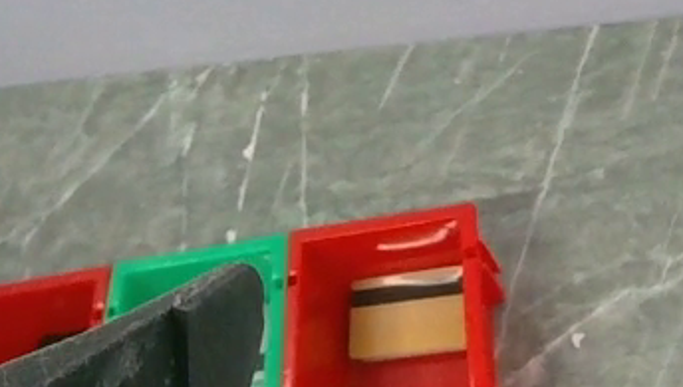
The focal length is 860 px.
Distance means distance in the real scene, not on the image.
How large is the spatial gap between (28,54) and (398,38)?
0.325 m

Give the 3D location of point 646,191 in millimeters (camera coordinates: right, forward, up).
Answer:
(208, 565, 1)

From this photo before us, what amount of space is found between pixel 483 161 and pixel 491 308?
0.129 meters

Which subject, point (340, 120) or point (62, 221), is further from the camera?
point (62, 221)

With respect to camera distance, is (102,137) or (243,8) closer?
(243,8)

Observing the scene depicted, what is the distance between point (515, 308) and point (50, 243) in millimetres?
383

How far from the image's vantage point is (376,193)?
649 mm

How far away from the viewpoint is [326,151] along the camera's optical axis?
0.685 m

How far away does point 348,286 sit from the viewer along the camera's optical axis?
59.1cm

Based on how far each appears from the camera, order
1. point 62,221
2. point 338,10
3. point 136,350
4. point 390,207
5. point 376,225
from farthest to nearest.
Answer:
point 62,221 > point 338,10 > point 390,207 > point 376,225 > point 136,350

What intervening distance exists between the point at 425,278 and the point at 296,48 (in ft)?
0.858

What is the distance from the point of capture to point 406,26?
0.693 m

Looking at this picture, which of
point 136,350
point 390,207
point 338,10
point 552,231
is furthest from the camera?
point 338,10

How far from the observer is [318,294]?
559 mm

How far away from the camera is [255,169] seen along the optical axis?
703 millimetres

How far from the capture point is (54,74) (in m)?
0.832

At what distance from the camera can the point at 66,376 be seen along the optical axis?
0.105 m

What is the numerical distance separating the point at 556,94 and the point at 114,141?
0.372m

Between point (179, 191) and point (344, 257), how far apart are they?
0.205 metres

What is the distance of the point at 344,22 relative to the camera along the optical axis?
27.67 inches

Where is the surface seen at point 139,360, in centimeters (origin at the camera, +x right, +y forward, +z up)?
(-2.4, 11.6, -2.1)

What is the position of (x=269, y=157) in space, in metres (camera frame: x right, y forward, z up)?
(-0.053, 0.704, 0.028)
